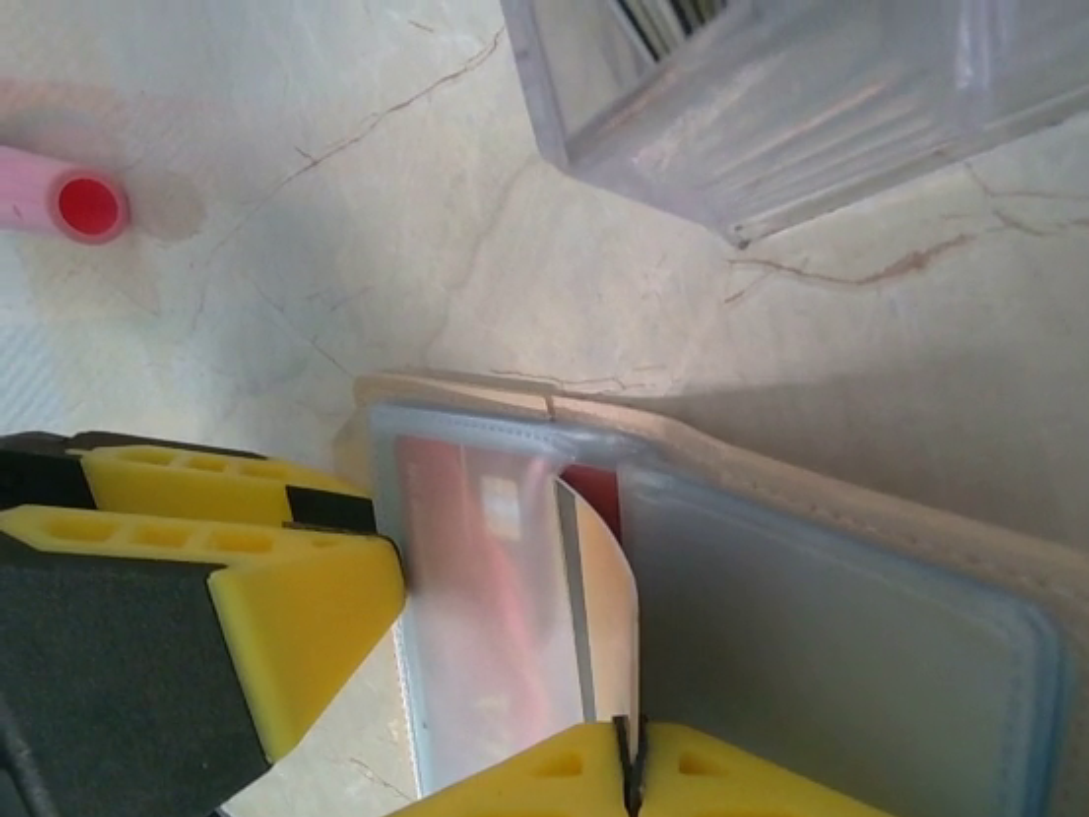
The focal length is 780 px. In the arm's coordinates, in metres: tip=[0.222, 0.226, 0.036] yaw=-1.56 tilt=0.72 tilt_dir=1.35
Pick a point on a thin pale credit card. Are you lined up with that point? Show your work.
Thin pale credit card: at (607, 613)
Going straight down, the gripper lands at: (751, 674)
Error right in the picture ≈ -0.026 m
Error up in the picture ≈ 0.002 m
Picture right, in the arm's axes = (cos(yaw), sin(yaw)) = (cos(-1.56), sin(-1.56)) = (0.011, -1.000)
Picture up, in the arm's axes = (-sin(yaw), cos(yaw)) = (1.000, 0.011)
Move = error right * picture right + error up * picture up = -0.026 * (0.011, -1.000) + 0.002 * (1.000, 0.011) = (0.002, 0.026) m
Goal = tip + move = (0.222, 0.226) + (0.002, 0.026) = (0.224, 0.252) m
Distance to move = sqrt(0.002^2 + 0.026^2) = 0.026 m
Lined up (within 0.02 m)? 0.026 >= 0.02, so no
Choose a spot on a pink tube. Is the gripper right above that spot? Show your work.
Pink tube: at (60, 197)
Going straight down, the gripper lands at: (751, 674)
Error right in the picture ≈ -0.219 m
Error up in the picture ≈ 0.073 m
Picture right, in the arm's axes = (cos(yaw), sin(yaw)) = (cos(-1.56), sin(-1.56)) = (0.011, -1.000)
Picture up, in the arm's axes = (-sin(yaw), cos(yaw)) = (1.000, 0.011)
Move = error right * picture right + error up * picture up = -0.219 * (0.011, -1.000) + 0.073 * (1.000, 0.011) = (0.071, 0.220) m
Goal = tip + move = (0.222, 0.226) + (0.071, 0.220) = (0.293, 0.446) m
Distance to move = sqrt(0.071^2 + 0.220^2) = 0.231 m
Lined up (within 0.02 m)? 0.231 >= 0.02, so no
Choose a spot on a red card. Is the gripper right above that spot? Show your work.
Red card: at (483, 571)
Going straight down, the gripper lands at: (751, 674)
Error right in the picture ≈ -0.058 m
Error up in the picture ≈ 0.000 m
Picture right, in the arm's axes = (cos(yaw), sin(yaw)) = (cos(-1.56), sin(-1.56)) = (0.011, -1.000)
Picture up, in the arm's axes = (-sin(yaw), cos(yaw)) = (1.000, 0.011)
Move = error right * picture right + error up * picture up = -0.058 * (0.011, -1.000) + 0.000 * (1.000, 0.011) = (-0.001, 0.058) m
Goal = tip + move = (0.222, 0.226) + (-0.001, 0.058) = (0.221, 0.284) m
Distance to move = sqrt((-0.001)^2 + 0.058^2) = 0.058 m
Lined up (within 0.02 m)? 0.058 >= 0.02, so no
